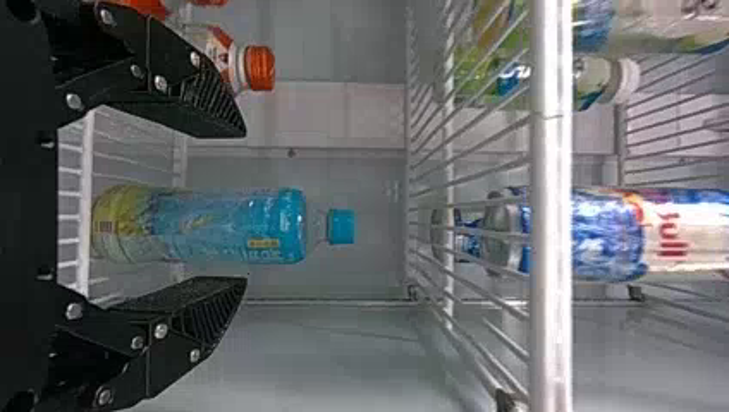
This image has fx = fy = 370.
Check the length of the blue-capped plastic bottle at (257,227). -> 8.1 inches
Wider than 5 inches? I mean the blue-capped plastic bottle at (257,227). -> No
depth of the blue-capped plastic bottle at (257,227) -> 11.4 inches
